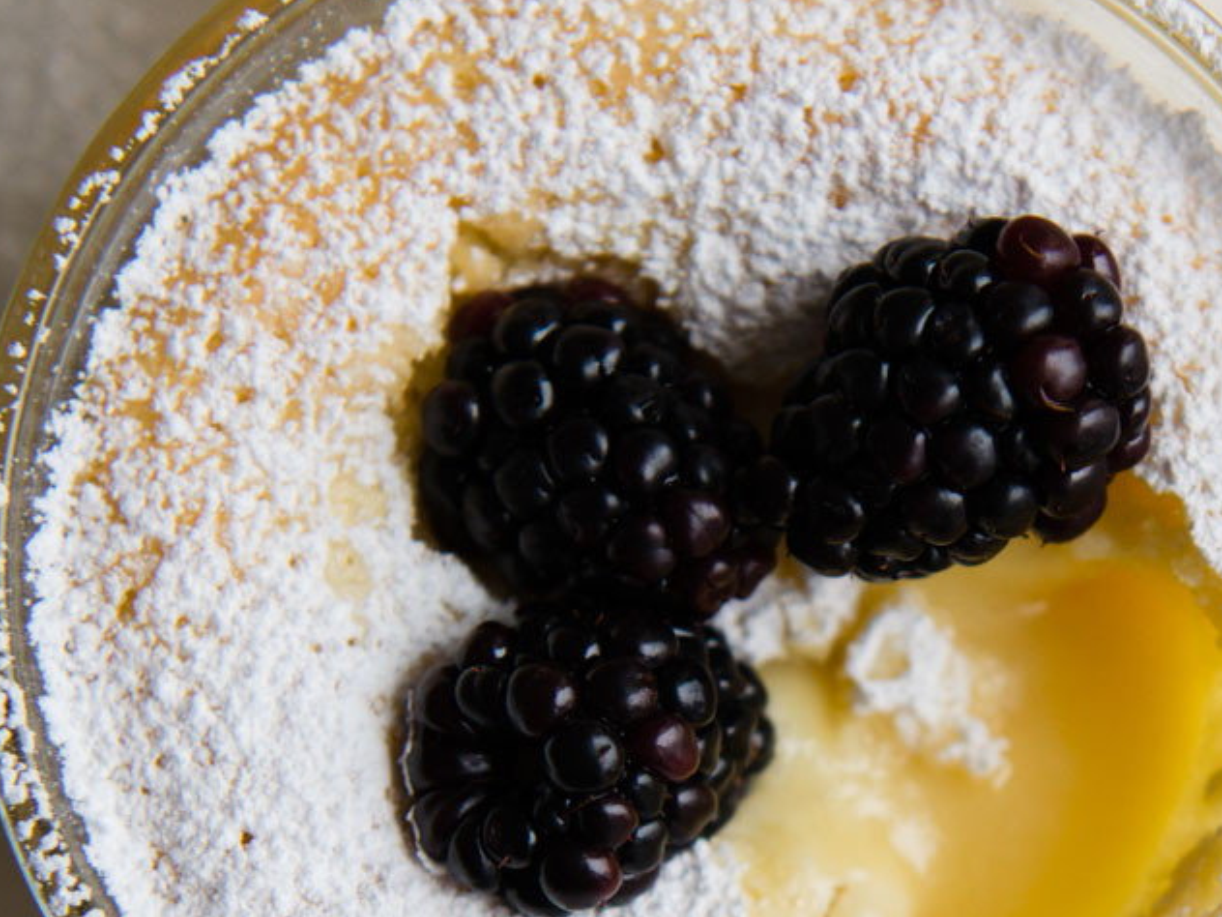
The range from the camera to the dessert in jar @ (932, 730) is 20 centimeters.
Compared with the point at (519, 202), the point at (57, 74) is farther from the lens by 4 centimeters.
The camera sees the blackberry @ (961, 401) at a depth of 18 centimeters.
